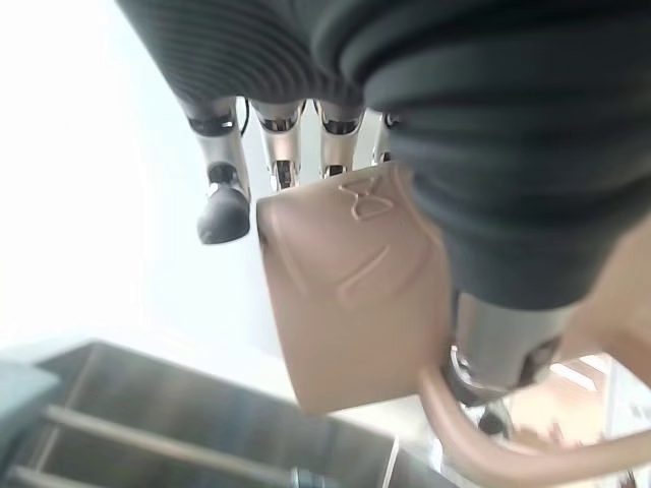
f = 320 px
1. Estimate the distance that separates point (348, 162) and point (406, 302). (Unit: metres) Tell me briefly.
The Euclidean distance from point (348, 162) to point (406, 302) measures 0.095 meters.
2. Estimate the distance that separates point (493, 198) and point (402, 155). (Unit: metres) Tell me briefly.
The Euclidean distance from point (493, 198) to point (402, 155) measures 0.019 meters.
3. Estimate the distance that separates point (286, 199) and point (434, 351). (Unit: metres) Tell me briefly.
The Euclidean distance from point (286, 199) to point (434, 351) measures 0.063 meters.
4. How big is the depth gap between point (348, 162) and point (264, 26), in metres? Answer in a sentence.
Taking point (264, 26) as the reference, point (348, 162) is farther away by 0.096 meters.
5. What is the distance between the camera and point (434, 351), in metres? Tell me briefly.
The camera depth at point (434, 351) is 0.092 meters.
